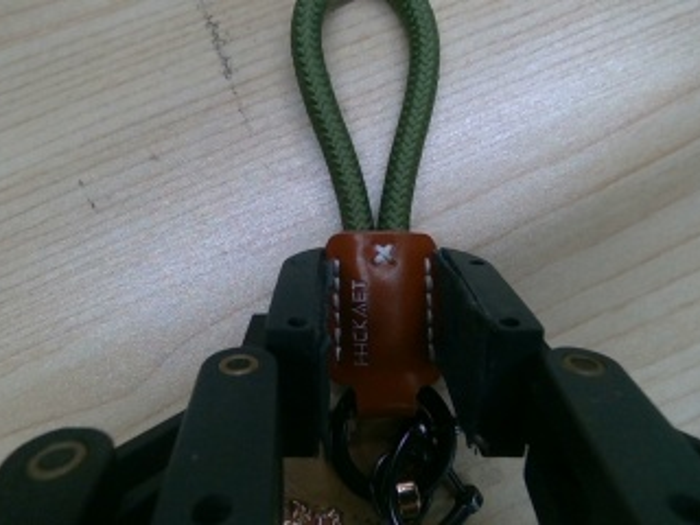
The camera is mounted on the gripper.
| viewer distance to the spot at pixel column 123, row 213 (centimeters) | 11 |
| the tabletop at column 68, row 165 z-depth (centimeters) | 11 |
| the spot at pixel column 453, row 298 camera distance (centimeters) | 8 |
